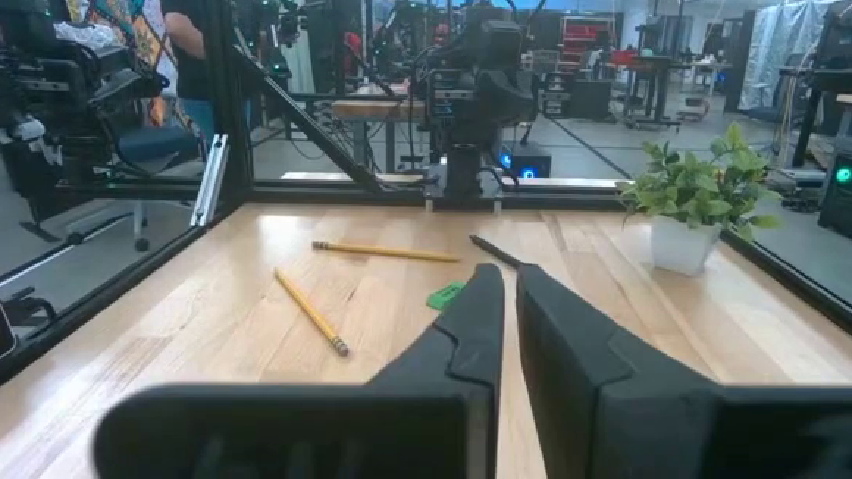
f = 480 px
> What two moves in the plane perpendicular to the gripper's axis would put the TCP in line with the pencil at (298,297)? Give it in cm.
Go 18 cm left and 19 cm down.
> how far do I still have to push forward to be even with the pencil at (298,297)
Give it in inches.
13 in or so.
